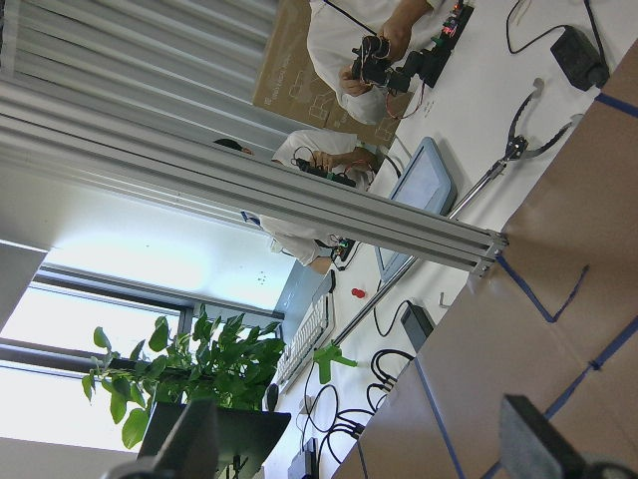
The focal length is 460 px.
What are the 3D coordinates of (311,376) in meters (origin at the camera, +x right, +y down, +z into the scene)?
(-0.029, 0.419, 1.418)

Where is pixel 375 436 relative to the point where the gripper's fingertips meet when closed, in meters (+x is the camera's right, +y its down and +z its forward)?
(0.089, 0.307, 0.699)

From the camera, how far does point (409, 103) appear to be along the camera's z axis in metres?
1.390

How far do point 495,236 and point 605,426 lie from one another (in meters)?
0.274

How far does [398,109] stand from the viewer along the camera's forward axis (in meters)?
1.425

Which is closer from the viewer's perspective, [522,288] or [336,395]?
[522,288]

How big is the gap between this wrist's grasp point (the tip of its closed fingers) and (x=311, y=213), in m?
0.431

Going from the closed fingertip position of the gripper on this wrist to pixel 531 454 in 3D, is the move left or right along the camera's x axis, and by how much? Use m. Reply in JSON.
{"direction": "right", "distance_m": 0.044}

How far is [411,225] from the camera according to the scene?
616mm

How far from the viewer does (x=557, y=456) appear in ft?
0.360

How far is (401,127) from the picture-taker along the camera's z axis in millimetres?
1284

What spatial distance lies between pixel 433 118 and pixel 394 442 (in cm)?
73.2

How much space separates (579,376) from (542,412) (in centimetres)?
6.5

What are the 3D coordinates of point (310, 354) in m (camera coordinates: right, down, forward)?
(-0.034, 0.364, 1.467)

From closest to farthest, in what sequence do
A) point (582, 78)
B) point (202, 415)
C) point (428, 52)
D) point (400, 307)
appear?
point (202, 415) → point (582, 78) → point (400, 307) → point (428, 52)

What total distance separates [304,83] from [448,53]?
1.931m

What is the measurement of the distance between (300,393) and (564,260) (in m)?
1.082

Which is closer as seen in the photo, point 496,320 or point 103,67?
point 496,320

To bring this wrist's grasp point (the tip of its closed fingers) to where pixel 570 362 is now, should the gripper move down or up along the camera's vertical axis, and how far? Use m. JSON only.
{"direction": "down", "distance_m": 0.080}

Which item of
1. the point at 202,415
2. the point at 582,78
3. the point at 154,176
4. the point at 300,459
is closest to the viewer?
the point at 202,415

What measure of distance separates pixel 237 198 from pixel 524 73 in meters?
0.601

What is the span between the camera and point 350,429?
3.364 ft

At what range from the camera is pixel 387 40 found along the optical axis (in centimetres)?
120.3

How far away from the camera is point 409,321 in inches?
36.96

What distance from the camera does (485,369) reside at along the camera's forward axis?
636 millimetres

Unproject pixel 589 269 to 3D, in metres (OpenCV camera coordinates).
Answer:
(0.304, 0.034, 0.524)
